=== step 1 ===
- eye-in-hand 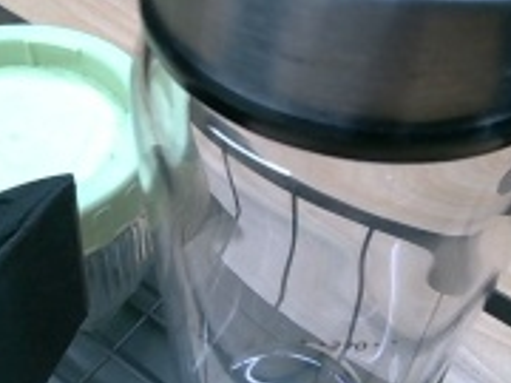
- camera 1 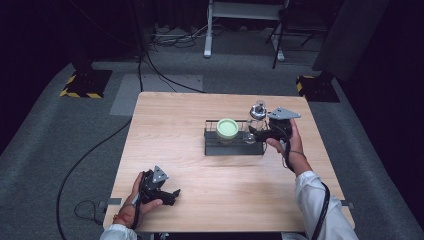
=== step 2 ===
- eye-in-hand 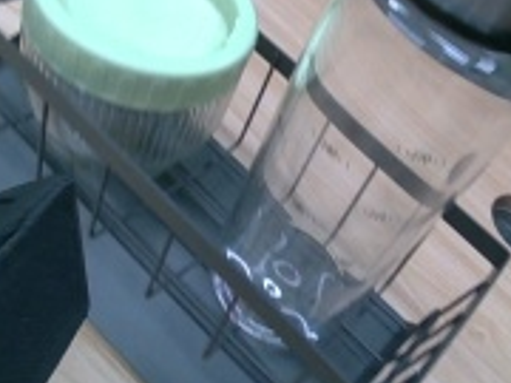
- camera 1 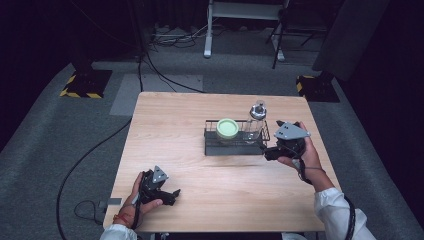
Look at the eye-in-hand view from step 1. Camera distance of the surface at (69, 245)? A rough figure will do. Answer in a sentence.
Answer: The camera's distance to the surface at (69, 245) comes out to 86 mm.
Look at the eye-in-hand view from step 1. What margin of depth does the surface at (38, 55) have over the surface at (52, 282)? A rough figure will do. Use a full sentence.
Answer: The surface at (38, 55) is farther from the camera than the surface at (52, 282) by 99 mm.
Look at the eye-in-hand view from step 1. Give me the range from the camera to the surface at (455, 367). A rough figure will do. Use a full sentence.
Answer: In camera coordinates, the surface at (455, 367) has a depth of 252 mm.
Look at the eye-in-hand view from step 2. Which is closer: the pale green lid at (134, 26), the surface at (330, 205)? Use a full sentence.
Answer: Of the pale green lid at (134, 26) and the surface at (330, 205), the shallower in depth is the surface at (330, 205).
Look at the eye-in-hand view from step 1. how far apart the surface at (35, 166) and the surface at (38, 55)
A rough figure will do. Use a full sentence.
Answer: The estimated distance from the surface at (38, 55) to the surface at (35, 166) is 40 mm.
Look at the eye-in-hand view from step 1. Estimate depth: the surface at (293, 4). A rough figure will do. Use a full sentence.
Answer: From where the picture was taken, the surface at (293, 4) is about 50 mm away.
